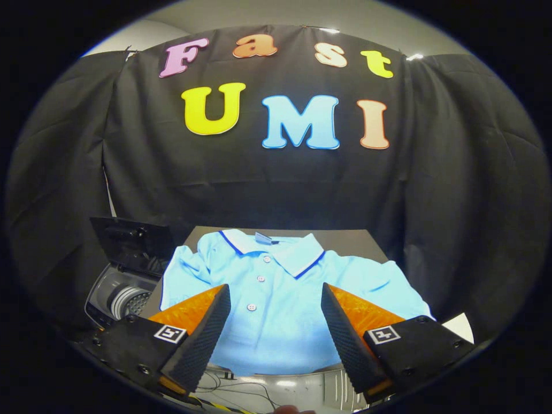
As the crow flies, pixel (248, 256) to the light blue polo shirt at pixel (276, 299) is 3.4 in.
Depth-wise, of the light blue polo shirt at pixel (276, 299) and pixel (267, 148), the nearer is the light blue polo shirt at pixel (276, 299).
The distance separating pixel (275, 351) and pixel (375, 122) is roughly 40.4 in.
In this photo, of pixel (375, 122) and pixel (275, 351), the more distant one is pixel (375, 122).
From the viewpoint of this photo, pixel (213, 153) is 34.2 in away.
